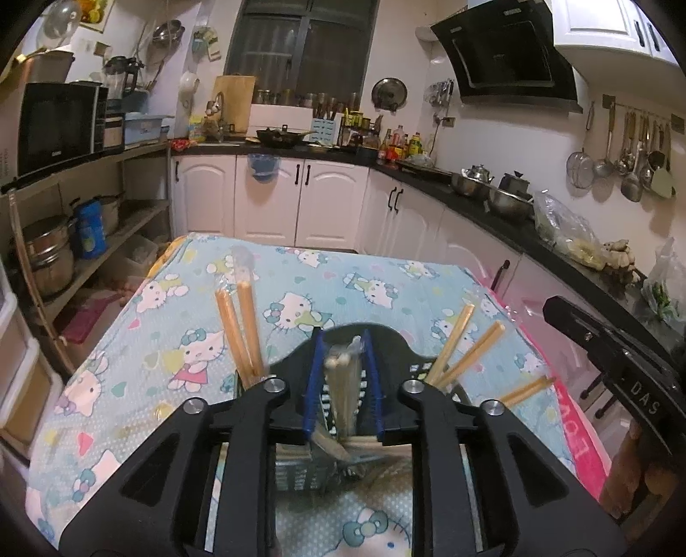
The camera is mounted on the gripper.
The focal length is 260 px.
I need the actual distance from pixel (194, 88) to the cartoon-cat tablecloth near (172, 326), not the on-screen one. Roughly is fine.
Answer: About 182 centimeters.
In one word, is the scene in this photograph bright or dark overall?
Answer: Bright
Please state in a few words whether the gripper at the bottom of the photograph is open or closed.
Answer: Nearly closed, with a narrow gap
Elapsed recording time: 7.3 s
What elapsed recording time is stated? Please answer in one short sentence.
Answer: The stated elapsed recording time is 7.3 seconds.
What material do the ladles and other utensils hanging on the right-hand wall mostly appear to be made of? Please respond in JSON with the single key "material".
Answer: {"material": "metal"}
I want to know how far the cartoon-cat tablecloth near (172, 326) is from the camera. Roughly is fine.
Answer: About 33 centimeters.
